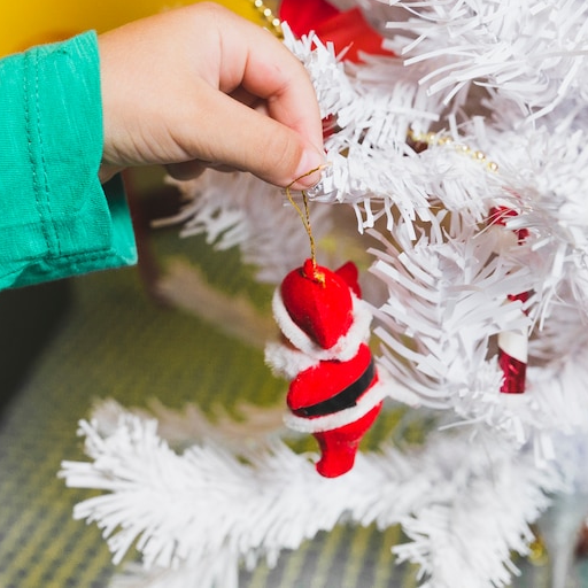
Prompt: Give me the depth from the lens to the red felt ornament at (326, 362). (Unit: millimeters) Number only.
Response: 399

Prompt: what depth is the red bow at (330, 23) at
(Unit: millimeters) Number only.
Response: 462

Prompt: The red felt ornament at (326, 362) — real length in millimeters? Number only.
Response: 80

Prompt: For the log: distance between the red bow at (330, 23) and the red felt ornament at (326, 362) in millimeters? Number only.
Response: 150

